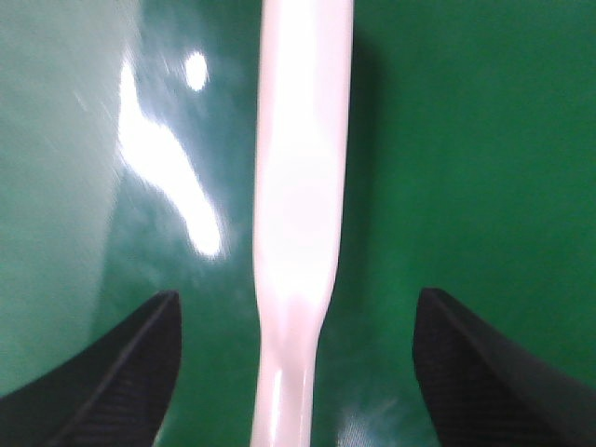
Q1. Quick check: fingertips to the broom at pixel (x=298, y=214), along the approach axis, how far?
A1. 7.9 centimetres forward.

